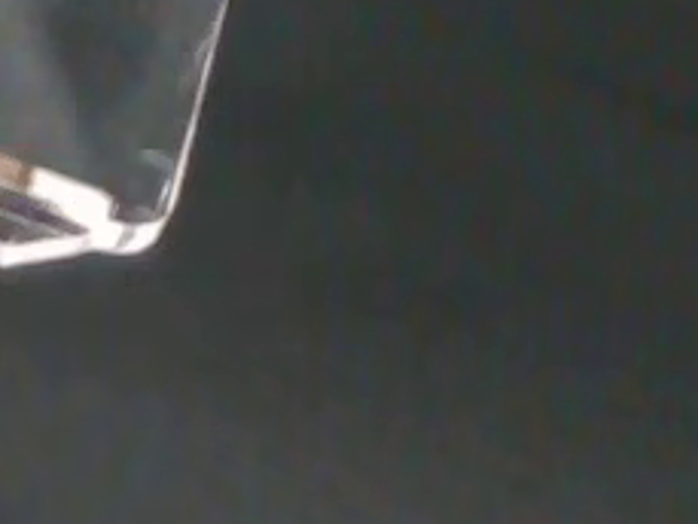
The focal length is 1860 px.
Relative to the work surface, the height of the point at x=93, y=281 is 0 mm.
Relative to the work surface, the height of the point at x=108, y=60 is 186 mm.
